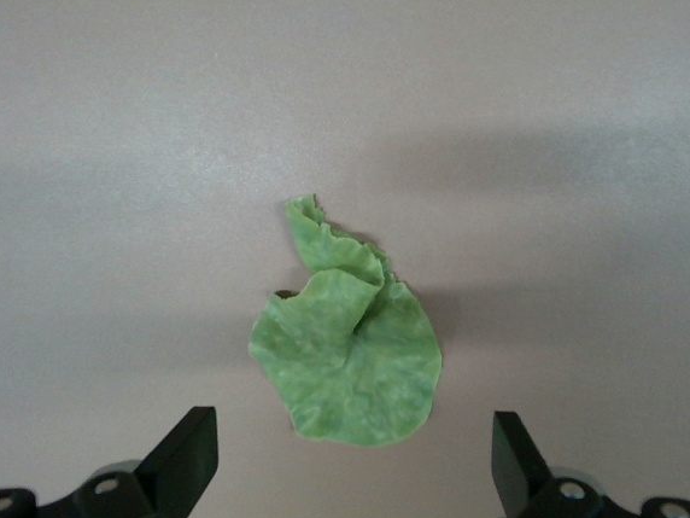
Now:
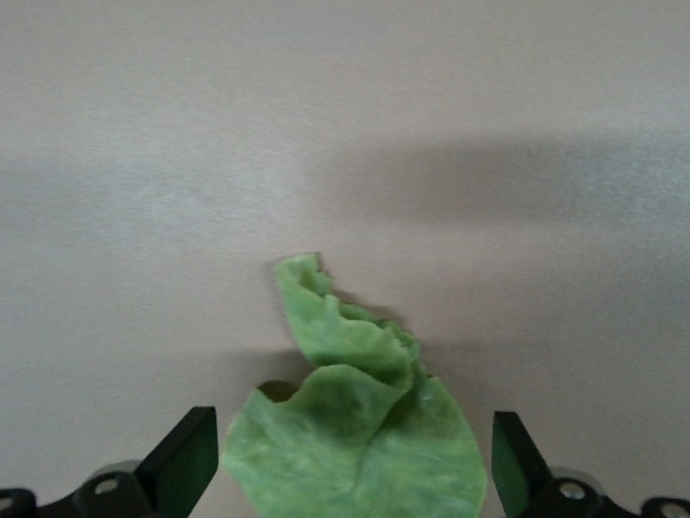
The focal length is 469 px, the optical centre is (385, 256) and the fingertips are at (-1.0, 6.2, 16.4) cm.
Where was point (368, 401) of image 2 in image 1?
[353, 295]
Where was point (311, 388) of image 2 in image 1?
[312, 286]
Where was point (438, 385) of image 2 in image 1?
[404, 288]
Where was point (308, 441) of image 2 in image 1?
[311, 330]
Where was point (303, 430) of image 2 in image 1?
[307, 322]
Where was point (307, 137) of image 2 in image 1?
[304, 110]
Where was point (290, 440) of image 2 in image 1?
[298, 330]
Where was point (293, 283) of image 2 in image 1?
[297, 213]
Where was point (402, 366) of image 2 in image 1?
[377, 272]
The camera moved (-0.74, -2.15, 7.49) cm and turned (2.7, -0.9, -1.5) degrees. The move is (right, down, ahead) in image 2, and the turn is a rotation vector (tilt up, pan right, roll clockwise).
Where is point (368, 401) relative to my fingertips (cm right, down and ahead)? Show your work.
Match in image 1: (353, 295)
Lens distortion: small
Without the rotation = (353, 295) rotated by (-2.7, 0.9, 1.5) degrees = (359, 317)
Shift in y = 317 - 401 = -84 px
Pixels from centre = 317 - 256 = 61 px
Depth = (focal length * move down - pixels from centre * move ahead) / shift = (469 * (-2.15) - 61 * 7.49) / (-84) = (-1008.35 - 456.89) / (-84) = -1465.24 / (-84) = 17.4 cm
Right of the camera = (x - centre x) * depth / focal length = (368 - 385) * 17.4 / 469 = -0.6 cm
Down from the camera = (y - centre y) * depth / focal length = (401 - 256) * 17.4 / 469 = 5.4 cm
Offset = (right, down, depth) - fingertips = (-0.6, 5.4, 17.4) - (-1.0, 6.2, 16.4) = (0.4, -0.8, 1.0) cm
Would closing now pinch that exact spot? maybe
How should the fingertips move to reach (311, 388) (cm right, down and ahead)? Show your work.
Match in image 1: (312, 286)
Lens distortion: small
Without the rotation = (312, 286) rotated by (-2.7, 0.9, 1.5) degrees = (318, 306)
Shift in y = 306 - 388 = -82 px
Pixels from centre = 306 - 256 = 50 px
Depth = (focal length * move down - pixels from centre * move ahead) / shift = (469 * (-2.15) - 50 * 7.49) / (-82) = (-1008.35 - 374.5) / (-82) = -1382.85 / (-82) = 16.9 cm
Right of the camera = (x - centre x) * depth / focal length = (311 - 385) * 16.9 / 469 = -2.7 cm
Down from the camera = (y - centre y) * depth / focal length = (388 - 256) * 16.9 / 469 = 4.8 cm
Offset = (right, down, depth) - fingertips = (-2.7, 4.8, 16.9) - (-1.0, 6.2, 16.4) = (-1.7, -1.4, 0.5) cm
Would closing now pinch that exact spot? maybe
